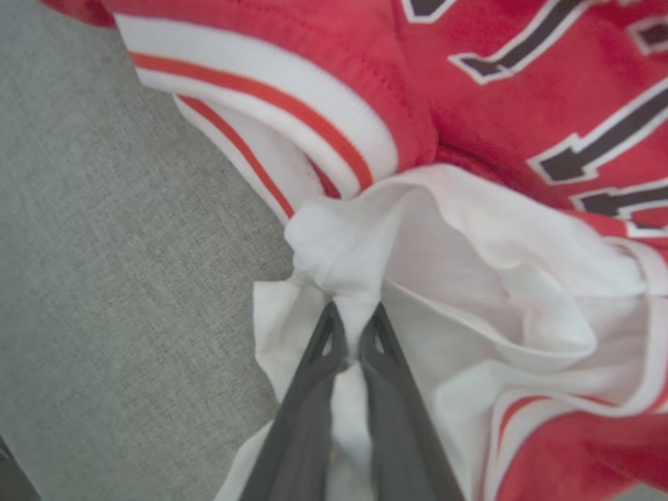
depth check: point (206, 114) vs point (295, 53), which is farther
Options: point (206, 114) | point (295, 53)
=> point (206, 114)
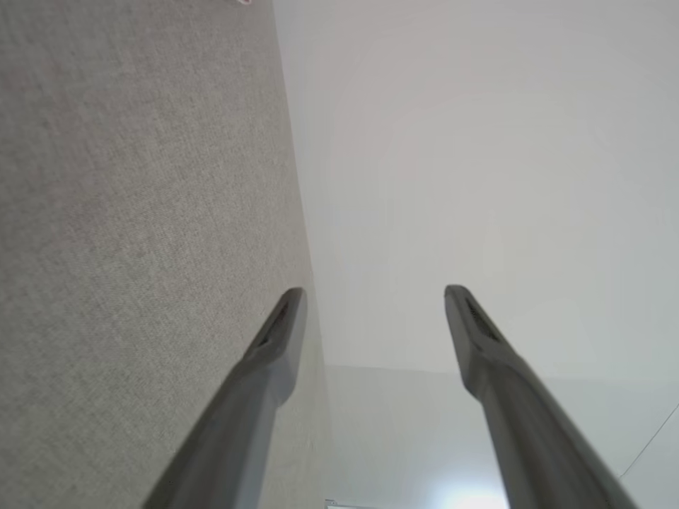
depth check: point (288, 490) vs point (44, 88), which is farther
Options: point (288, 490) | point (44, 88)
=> point (288, 490)
